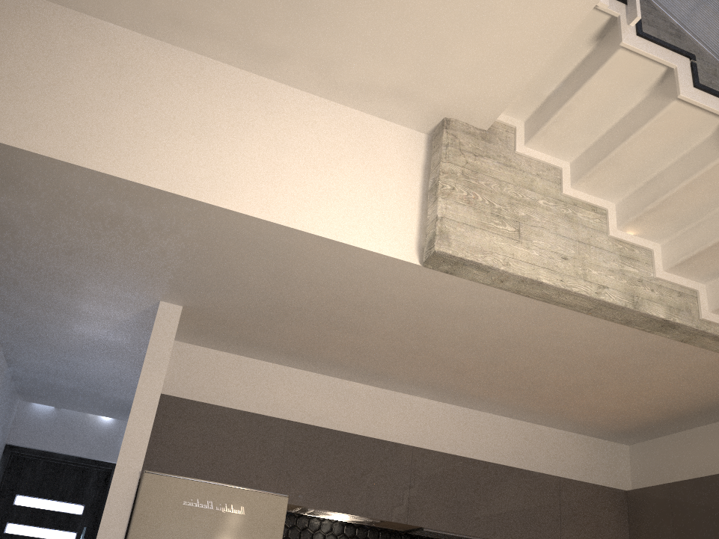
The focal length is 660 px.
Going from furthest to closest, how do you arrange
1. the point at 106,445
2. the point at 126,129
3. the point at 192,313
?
the point at 106,445, the point at 192,313, the point at 126,129

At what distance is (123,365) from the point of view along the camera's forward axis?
17.2ft

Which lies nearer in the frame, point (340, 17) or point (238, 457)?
point (340, 17)

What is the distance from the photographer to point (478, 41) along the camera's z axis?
122 inches

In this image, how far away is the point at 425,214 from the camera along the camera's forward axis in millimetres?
3456

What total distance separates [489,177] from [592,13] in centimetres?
88

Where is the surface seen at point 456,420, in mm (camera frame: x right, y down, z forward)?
(764, 1188, 5150)

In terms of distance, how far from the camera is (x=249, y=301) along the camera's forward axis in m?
3.91

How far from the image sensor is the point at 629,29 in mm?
2970

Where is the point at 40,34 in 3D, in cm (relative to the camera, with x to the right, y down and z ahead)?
(-146, -108, 309)

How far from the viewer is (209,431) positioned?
4.10m

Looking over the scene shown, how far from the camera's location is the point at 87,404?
647 centimetres

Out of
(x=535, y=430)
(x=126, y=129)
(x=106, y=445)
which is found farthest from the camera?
(x=106, y=445)

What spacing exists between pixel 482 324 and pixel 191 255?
168cm

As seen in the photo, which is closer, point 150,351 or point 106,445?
point 150,351

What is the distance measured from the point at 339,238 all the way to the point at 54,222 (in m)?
1.45

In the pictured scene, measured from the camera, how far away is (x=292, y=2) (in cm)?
303

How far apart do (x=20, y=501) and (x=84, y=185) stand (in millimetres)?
4739

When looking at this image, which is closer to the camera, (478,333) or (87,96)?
(87,96)

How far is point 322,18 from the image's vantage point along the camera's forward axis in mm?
3090

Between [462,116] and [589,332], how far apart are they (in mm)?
1412

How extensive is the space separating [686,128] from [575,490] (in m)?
2.87

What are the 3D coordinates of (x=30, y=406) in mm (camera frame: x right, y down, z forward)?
(-3325, 1383, 6619)
